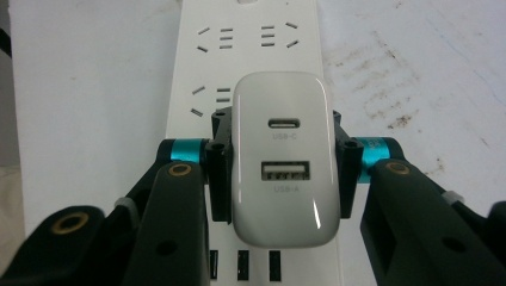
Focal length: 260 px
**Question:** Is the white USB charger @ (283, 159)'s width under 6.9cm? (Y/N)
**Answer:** Y.

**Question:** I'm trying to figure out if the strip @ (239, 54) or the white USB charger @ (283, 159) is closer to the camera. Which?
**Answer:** The white USB charger.

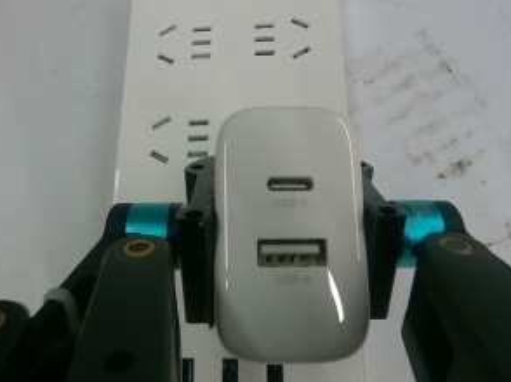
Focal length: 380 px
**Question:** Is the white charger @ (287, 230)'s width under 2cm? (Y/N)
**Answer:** N.

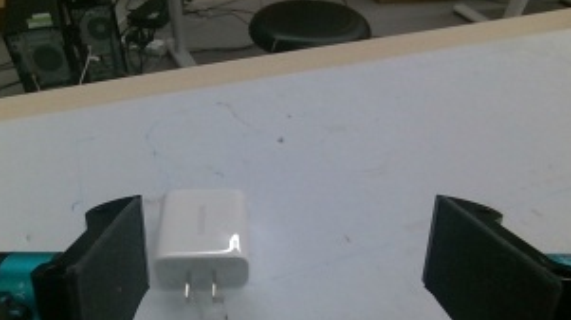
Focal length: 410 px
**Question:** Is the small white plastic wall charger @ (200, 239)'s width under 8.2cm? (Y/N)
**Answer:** Y.

